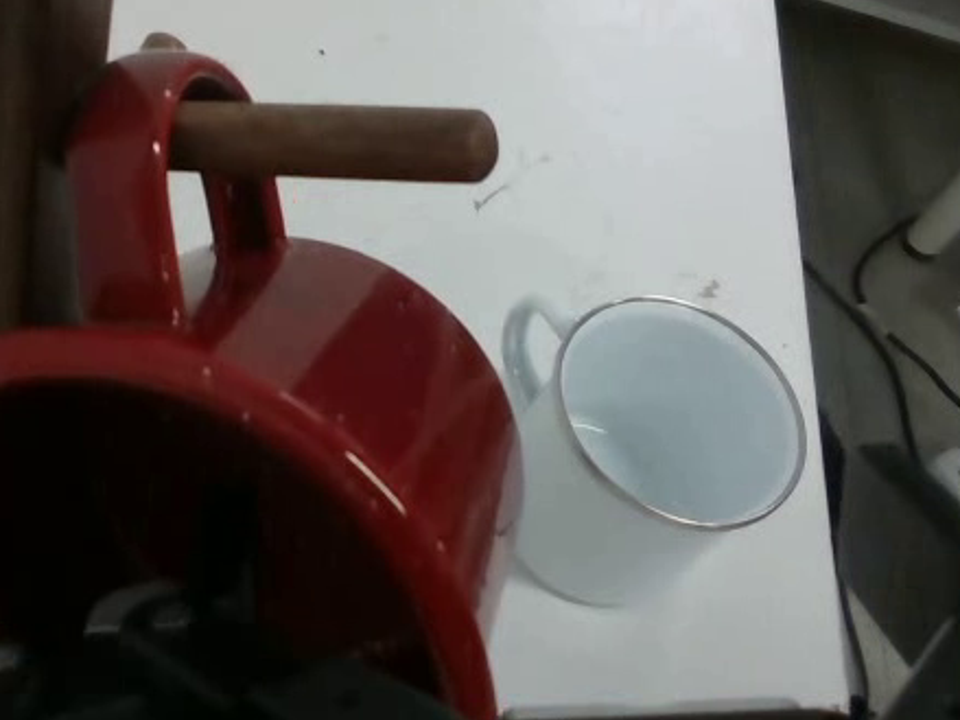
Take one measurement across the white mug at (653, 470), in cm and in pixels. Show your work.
True size ≈ 9.7 cm
Endpoints: (653, 298), (653, 589)
Size in the image = 589 - 298 = 291 px
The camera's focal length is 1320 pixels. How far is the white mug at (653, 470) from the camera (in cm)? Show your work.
Depth = focal length * true size / size in the image = 1320 * 9.7 / 291 = 44.0 cm
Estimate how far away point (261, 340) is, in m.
0.165
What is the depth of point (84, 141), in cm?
17.1
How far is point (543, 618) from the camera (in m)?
0.447
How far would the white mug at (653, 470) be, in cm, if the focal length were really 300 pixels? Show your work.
Depth = focal length * true size / size in the image = 300 * 9.7 / 291 = 10.0 cm
